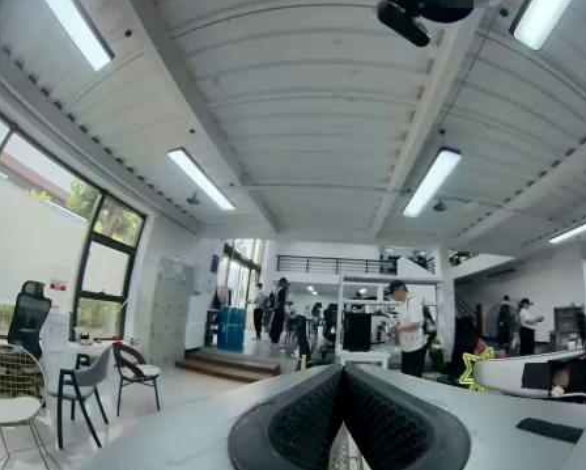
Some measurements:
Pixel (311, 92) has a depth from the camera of 4.9 feet.
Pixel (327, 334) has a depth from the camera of 12.7 feet.
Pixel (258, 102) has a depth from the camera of 5.4 feet.
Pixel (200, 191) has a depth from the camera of 10.4 feet.
